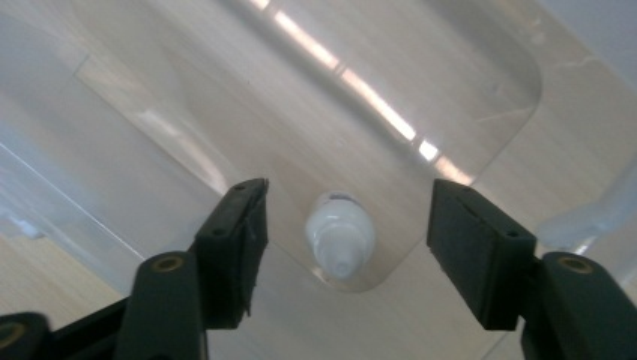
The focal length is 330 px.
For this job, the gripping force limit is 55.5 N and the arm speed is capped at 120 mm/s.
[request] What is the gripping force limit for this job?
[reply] The gripping force limit is 55.5 N.
[request] Please tell me the depth of the point at (376, 23) as seen from the camera. Reply in plain English.
[reply] Relative to the camera, the point at (376, 23) sits at a depth of 17.9 centimeters.
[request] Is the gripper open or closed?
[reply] It is open.
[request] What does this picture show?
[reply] A black two-fingered gripper is above a clear plastic container, with a small whitish bottle-like object between its fingers on a light wood-look surface.
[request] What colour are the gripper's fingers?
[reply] Black.
